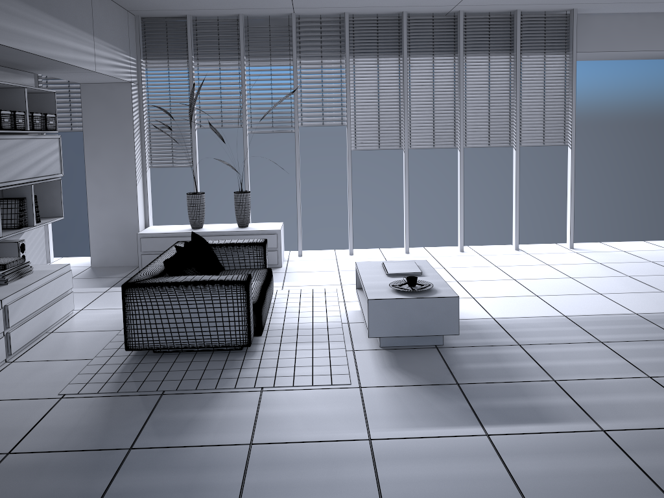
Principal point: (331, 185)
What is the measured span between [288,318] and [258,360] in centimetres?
91

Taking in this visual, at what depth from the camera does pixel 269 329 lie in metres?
4.58

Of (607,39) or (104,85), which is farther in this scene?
(607,39)

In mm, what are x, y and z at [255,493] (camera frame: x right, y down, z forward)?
(-332, 1342, 2492)

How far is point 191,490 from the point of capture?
8.27 feet

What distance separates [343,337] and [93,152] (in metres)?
4.18

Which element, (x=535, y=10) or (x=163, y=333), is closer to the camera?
(x=163, y=333)

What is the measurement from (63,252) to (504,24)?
12.5 metres

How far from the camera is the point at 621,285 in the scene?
565 cm

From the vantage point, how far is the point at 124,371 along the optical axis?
382 cm

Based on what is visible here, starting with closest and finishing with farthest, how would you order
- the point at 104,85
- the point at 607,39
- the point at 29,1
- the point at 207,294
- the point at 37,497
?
the point at 37,497
the point at 207,294
the point at 29,1
the point at 104,85
the point at 607,39

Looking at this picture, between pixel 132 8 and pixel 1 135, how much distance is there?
2702mm

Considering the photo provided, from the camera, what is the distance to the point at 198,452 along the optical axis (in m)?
2.82

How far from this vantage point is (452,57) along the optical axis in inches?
288

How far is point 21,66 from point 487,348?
4.63 meters

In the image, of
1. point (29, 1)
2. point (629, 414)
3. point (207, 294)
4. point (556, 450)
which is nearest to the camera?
point (556, 450)

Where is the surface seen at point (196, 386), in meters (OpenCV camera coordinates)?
(-0.84, 1.25, 3.57)

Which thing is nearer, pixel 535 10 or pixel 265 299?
pixel 265 299

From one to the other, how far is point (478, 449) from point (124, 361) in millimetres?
2476

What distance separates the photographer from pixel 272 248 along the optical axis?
671 centimetres

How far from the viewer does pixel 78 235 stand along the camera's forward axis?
1555 centimetres

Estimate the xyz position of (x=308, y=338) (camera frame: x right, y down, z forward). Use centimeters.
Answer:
(-18, 117, 436)

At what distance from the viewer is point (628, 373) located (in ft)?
11.9
